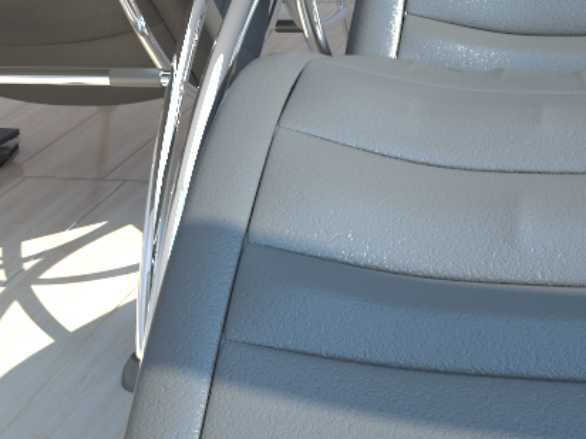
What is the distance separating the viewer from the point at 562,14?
208cm

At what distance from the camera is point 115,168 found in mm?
3005

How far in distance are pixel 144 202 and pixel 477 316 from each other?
1.70 m

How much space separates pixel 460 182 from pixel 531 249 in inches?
4.9

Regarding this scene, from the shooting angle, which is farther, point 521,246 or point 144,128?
point 144,128

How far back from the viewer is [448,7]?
6.91 feet

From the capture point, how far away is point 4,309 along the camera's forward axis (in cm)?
224

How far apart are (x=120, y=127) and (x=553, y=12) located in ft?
5.12

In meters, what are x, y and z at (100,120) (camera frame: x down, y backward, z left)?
(-0.27, -3.44, 0.53)

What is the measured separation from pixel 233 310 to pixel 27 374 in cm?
92

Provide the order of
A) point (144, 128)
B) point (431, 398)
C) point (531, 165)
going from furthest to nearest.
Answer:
point (144, 128), point (531, 165), point (431, 398)

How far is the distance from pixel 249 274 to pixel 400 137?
27 centimetres

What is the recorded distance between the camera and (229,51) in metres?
1.54

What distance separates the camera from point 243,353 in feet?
3.70

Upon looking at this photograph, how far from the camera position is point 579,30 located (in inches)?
81.4

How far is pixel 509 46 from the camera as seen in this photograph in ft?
6.78

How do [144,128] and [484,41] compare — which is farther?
[144,128]

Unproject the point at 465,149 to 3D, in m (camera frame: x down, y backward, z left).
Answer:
(-0.07, -1.34, -0.18)

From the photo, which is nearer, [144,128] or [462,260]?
[462,260]

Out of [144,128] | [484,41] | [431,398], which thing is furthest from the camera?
[144,128]

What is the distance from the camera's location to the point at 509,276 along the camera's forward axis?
3.90 feet

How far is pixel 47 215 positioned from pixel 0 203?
0.49 feet

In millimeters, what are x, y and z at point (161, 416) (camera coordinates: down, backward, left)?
(166, -1080, 111)
